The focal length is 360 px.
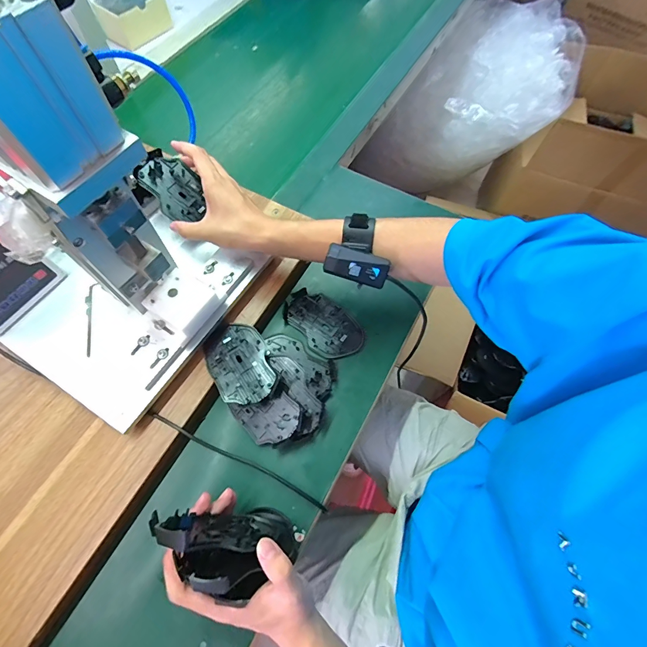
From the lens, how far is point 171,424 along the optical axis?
417mm

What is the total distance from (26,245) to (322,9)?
0.996m

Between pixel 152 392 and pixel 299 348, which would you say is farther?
pixel 299 348

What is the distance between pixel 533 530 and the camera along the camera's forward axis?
283 mm

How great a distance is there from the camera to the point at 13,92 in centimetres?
17.9

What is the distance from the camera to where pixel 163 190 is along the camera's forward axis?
1.532 feet

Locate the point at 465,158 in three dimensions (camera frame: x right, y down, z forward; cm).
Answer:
(47.9, -55.6, 120.9)

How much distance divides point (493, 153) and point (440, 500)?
1121 millimetres

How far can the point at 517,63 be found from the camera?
3.468 feet

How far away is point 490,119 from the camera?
1.087m

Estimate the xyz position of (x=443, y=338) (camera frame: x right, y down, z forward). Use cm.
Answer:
(26.5, 3.3, 79.3)

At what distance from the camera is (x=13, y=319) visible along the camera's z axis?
44.4 centimetres

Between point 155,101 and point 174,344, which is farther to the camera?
point 155,101

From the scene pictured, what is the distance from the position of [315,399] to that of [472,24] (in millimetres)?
1205

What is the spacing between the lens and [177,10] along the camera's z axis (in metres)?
0.847

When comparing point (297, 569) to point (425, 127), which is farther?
point (425, 127)

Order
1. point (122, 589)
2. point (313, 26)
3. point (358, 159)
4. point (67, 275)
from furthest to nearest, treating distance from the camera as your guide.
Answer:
point (358, 159)
point (313, 26)
point (67, 275)
point (122, 589)

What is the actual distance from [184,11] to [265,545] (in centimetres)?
110.2

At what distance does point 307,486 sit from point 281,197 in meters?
0.460

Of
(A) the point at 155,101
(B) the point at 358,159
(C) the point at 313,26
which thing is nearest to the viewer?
(A) the point at 155,101

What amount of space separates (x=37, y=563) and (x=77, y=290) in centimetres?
30.0

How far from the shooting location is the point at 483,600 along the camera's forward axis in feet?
0.968

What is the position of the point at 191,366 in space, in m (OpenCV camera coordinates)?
(-0.163, 0.053, 0.443)
